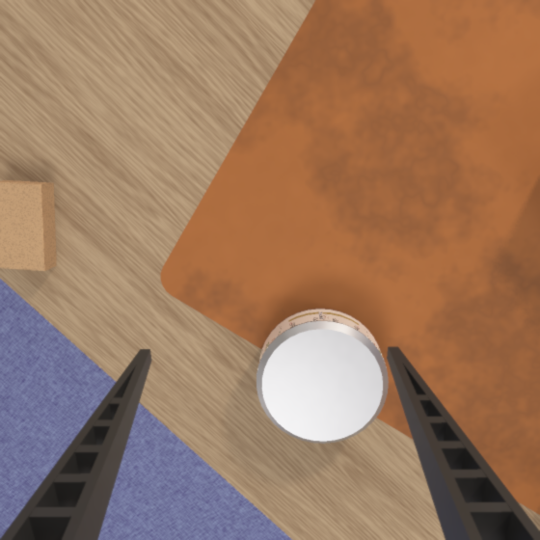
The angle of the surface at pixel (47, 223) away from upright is 1°.
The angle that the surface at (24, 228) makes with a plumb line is 90°.
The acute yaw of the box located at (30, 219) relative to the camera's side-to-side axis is 87°.
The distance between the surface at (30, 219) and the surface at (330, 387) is 0.22 metres.
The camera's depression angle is 77°.
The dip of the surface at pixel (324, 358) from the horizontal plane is 0°.
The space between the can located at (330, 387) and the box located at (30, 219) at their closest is 0.15 metres.
